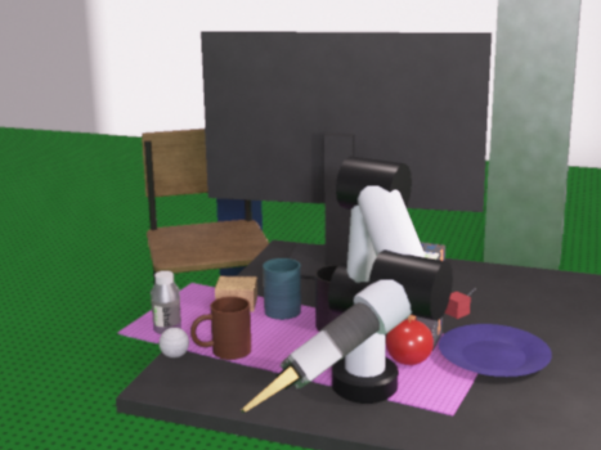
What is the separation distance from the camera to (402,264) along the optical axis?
109.5 centimetres

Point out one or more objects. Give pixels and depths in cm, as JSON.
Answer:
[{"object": "monitor", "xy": [341, 111], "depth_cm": 168.6}, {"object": "block", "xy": [458, 305], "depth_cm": 155.4}, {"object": "box", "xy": [238, 288], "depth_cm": 157.8}, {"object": "plate", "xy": [494, 350], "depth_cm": 143.7}]

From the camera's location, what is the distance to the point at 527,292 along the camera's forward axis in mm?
1663

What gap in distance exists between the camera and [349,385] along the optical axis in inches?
50.68

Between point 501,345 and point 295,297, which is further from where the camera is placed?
point 295,297

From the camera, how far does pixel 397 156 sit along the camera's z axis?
1.694 metres

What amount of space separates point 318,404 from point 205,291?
0.454 metres

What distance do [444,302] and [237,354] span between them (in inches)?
16.99

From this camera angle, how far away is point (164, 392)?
1332 millimetres

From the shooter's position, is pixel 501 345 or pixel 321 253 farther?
pixel 321 253

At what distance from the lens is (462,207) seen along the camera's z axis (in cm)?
170.2

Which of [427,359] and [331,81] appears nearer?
[427,359]

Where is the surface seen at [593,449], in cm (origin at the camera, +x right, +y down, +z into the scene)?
(39.1, 29.9, 118.9)

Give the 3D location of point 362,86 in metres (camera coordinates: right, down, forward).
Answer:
(0.118, -0.265, 1.661)

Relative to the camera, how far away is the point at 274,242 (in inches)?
75.83

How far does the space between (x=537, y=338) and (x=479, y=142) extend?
40.2 cm

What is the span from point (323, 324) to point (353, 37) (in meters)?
0.544

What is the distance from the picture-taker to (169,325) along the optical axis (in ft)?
4.929
